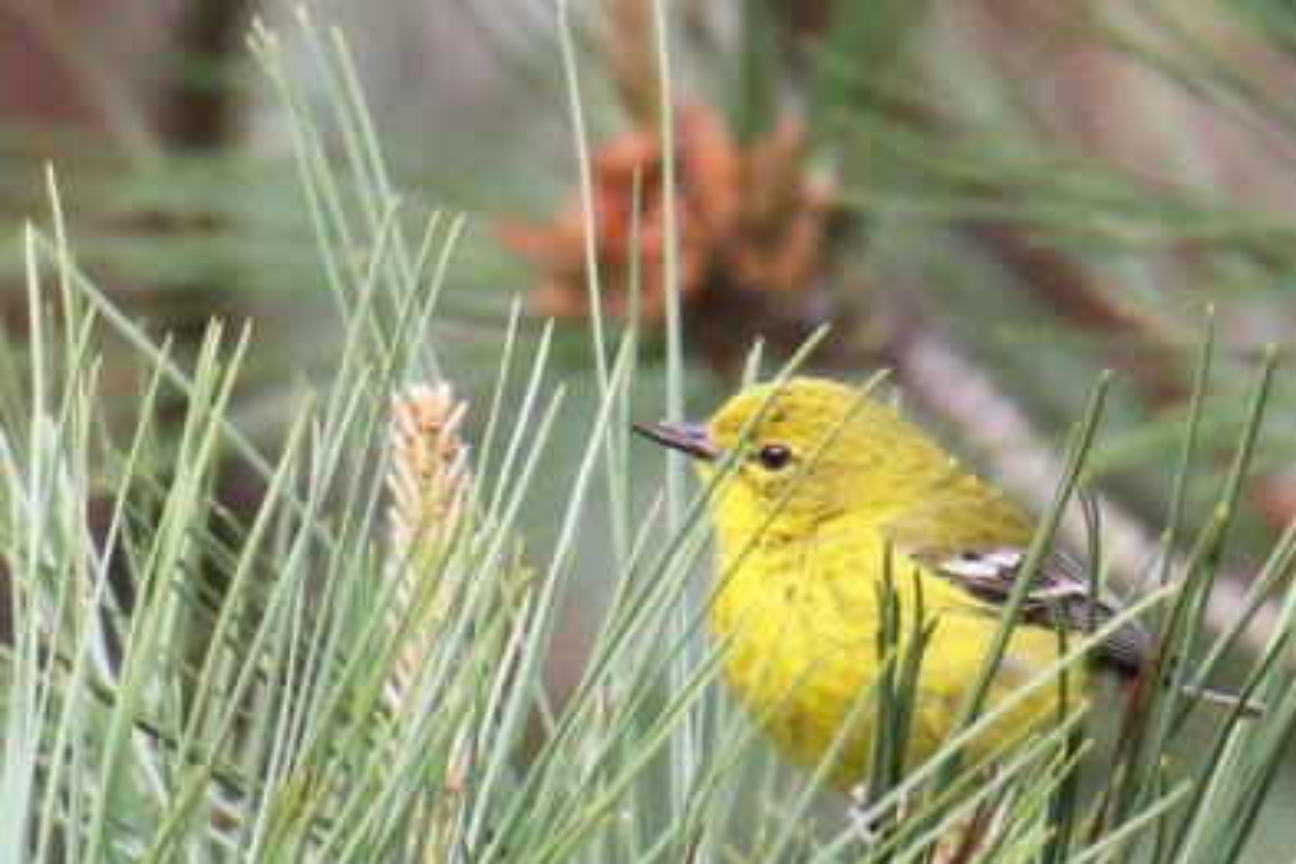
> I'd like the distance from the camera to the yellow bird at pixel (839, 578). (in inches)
25.3 inches.
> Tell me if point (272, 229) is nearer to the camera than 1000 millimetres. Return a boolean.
True
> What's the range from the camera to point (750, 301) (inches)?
31.0 inches.
